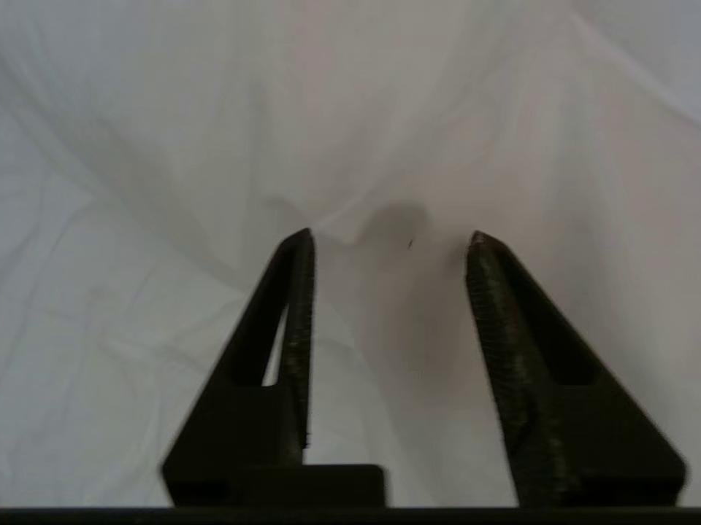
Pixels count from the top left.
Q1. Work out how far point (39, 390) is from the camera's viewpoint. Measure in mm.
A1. 300 mm

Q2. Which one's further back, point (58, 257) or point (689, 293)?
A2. point (58, 257)

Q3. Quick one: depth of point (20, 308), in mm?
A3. 308 mm

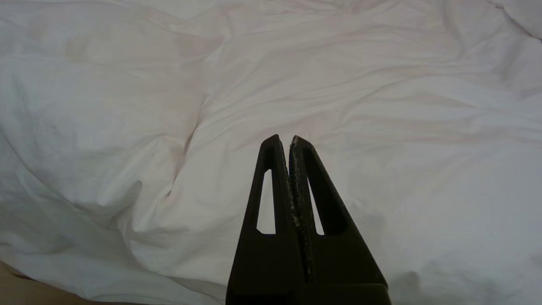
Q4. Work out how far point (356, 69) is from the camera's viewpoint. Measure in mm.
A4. 599 mm

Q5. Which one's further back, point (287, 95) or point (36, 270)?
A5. point (36, 270)

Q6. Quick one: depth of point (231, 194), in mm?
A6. 349 mm

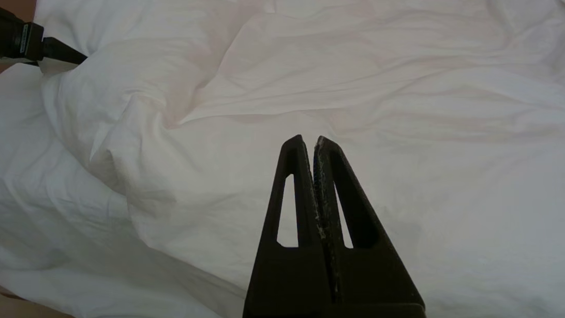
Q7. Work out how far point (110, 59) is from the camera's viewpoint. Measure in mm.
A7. 452 mm

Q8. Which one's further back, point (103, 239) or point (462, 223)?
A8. point (103, 239)

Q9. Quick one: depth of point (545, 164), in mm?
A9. 374 mm

